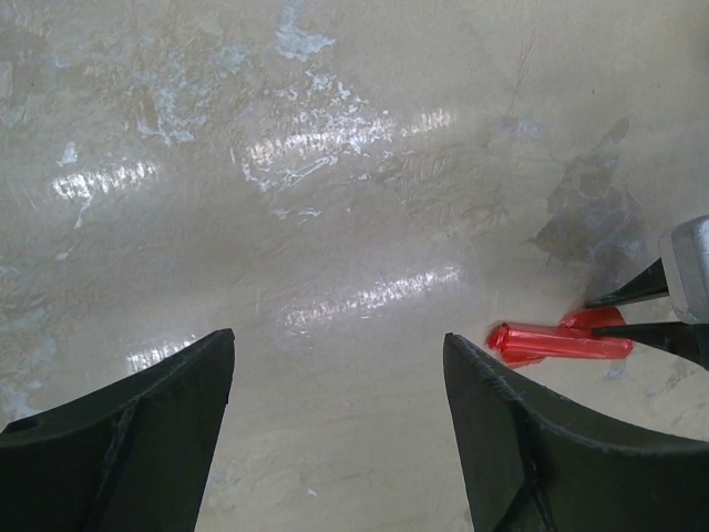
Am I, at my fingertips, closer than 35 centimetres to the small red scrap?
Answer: Yes.
